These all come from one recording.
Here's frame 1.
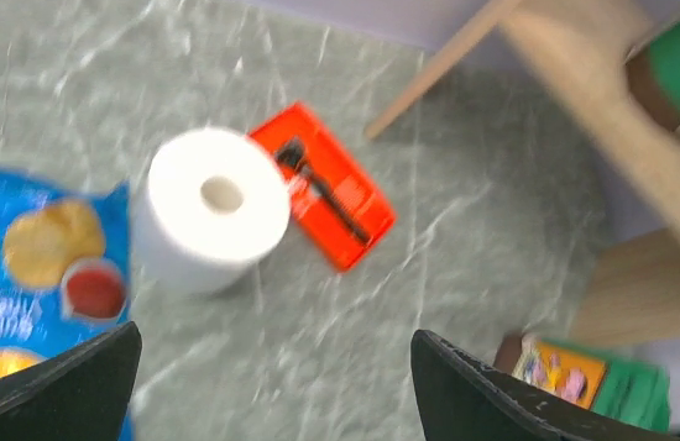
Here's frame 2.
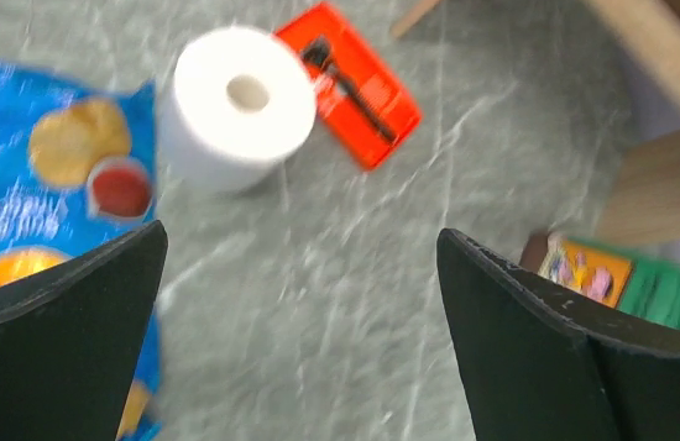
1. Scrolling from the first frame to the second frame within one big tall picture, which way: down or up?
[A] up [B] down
B
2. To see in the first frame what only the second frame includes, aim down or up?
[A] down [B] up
A
